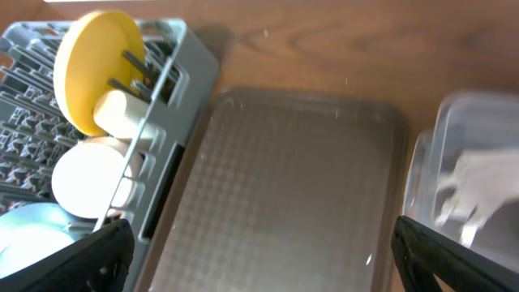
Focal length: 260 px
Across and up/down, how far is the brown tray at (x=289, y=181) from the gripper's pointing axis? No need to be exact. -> right 4 cm, down 12 cm
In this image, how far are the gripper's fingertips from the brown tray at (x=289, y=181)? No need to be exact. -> roughly 26 cm
